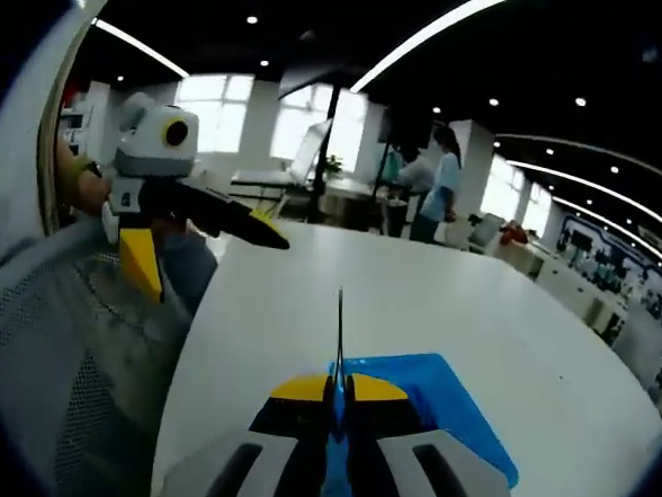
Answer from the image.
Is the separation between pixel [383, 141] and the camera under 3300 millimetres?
Yes.
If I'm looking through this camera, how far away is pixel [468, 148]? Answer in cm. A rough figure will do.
313
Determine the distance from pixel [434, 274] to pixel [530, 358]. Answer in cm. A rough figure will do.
34
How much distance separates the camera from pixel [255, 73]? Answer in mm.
3329
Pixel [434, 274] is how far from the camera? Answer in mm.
578
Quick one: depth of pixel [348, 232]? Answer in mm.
753
